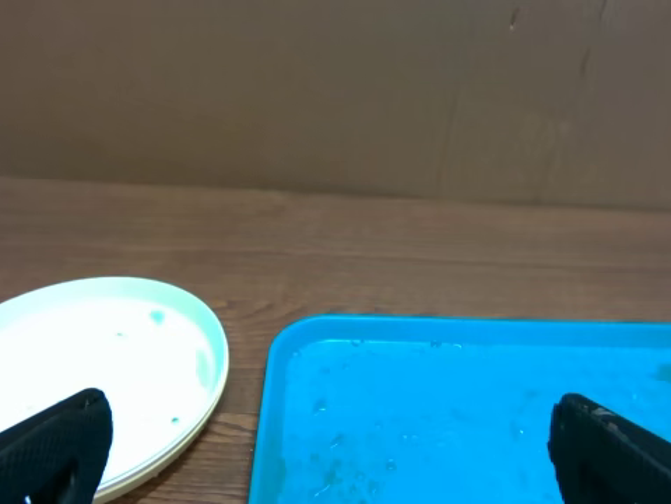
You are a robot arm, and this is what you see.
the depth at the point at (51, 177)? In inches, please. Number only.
24.1
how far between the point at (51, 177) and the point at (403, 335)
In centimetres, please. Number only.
53.5
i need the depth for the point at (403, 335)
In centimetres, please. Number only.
36.1
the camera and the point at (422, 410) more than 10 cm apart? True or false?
true
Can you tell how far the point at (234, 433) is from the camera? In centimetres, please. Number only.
28.1
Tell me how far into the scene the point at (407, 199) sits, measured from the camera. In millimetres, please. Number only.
614
